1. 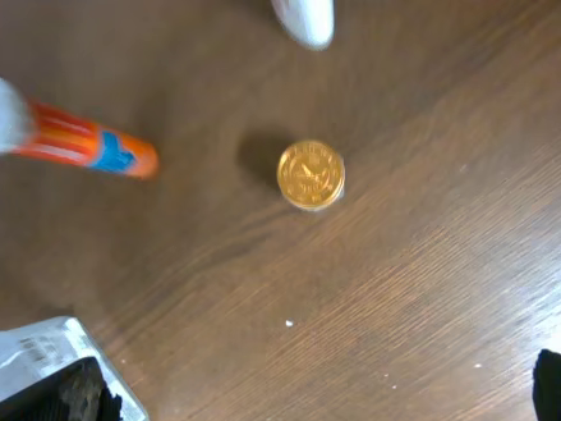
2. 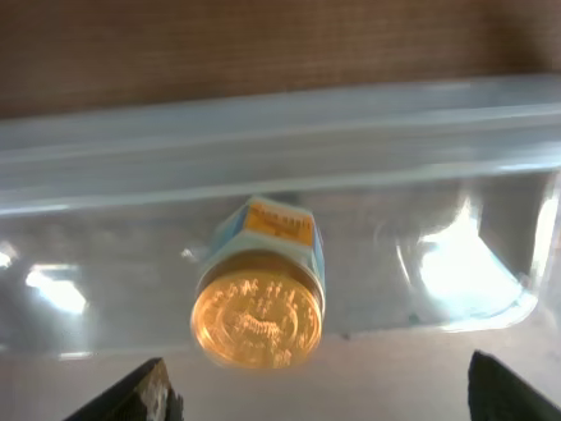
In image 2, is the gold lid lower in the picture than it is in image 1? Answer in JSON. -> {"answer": "yes"}
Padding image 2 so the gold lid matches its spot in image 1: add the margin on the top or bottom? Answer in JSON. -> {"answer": "bottom"}
